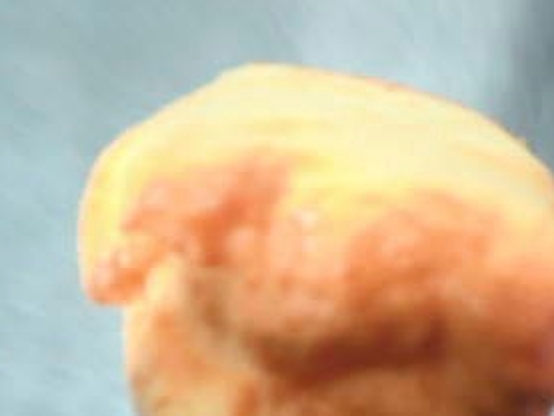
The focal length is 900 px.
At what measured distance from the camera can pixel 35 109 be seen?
249mm

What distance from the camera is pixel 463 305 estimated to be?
74 mm

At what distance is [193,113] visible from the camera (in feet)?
0.29

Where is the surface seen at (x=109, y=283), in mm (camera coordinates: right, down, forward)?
(-15, 7, 82)

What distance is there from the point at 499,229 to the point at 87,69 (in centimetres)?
18.5

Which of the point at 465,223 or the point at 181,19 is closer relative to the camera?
the point at 465,223

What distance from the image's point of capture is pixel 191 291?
78 millimetres

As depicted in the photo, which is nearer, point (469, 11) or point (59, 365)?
point (469, 11)

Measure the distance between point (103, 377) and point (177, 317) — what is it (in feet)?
0.59

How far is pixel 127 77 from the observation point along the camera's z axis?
0.24 meters

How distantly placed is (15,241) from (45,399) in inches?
1.77

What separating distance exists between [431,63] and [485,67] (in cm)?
1.3

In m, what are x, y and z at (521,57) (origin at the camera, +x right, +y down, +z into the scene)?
(0.059, -0.036, 0.213)

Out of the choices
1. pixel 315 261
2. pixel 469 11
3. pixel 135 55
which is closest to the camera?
pixel 315 261

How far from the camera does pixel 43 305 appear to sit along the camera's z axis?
0.837 feet

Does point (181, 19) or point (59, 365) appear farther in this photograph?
point (59, 365)

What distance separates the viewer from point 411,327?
75mm

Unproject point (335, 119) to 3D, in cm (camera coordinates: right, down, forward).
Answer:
(0.6, -0.9, 8.9)

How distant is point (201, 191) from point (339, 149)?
0.01 meters

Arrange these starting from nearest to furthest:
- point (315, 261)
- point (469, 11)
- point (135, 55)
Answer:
1. point (315, 261)
2. point (469, 11)
3. point (135, 55)

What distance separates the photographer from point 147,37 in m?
0.24

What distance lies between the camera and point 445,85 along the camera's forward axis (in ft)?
0.72

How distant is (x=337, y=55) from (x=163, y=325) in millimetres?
156
